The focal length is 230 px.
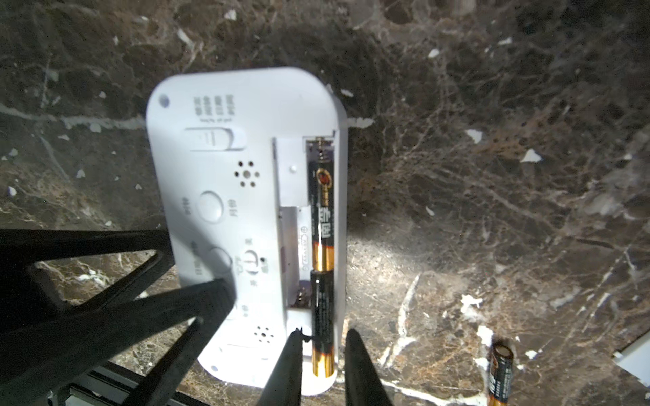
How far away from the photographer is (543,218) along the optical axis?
116mm

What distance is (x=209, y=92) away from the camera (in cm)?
8.0

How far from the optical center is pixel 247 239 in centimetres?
9.3

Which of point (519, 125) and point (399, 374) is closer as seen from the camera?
point (519, 125)

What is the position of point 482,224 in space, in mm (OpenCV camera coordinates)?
(86, 8, 121)

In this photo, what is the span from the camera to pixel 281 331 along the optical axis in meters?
0.104

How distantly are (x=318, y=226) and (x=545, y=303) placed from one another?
0.139 meters

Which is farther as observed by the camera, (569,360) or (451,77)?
(569,360)

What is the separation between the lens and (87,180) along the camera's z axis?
157 millimetres

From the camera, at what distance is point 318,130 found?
0.254 ft

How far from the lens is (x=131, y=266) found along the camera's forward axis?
172 millimetres

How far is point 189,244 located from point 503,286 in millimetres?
166

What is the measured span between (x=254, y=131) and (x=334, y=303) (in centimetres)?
7.3

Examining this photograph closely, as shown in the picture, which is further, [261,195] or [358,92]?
[358,92]

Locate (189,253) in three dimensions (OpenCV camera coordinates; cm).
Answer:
(-5.9, 1.9, 10.1)

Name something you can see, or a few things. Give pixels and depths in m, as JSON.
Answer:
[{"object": "loose battery", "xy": [500, 373], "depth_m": 0.134}, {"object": "white alarm", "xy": [246, 168], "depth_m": 0.085}]

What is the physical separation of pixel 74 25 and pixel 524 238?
271mm

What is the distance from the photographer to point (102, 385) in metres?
0.218
